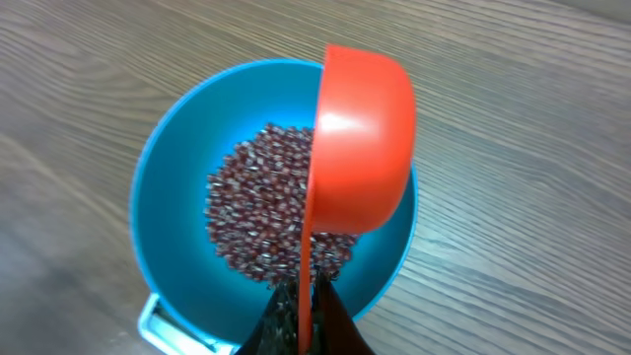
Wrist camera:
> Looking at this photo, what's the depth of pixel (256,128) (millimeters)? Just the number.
244
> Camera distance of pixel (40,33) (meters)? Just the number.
0.372
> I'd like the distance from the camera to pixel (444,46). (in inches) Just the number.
11.7
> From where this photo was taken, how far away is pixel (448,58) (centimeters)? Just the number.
29.4
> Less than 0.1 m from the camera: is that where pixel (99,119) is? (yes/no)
No
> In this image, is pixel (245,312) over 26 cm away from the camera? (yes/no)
No
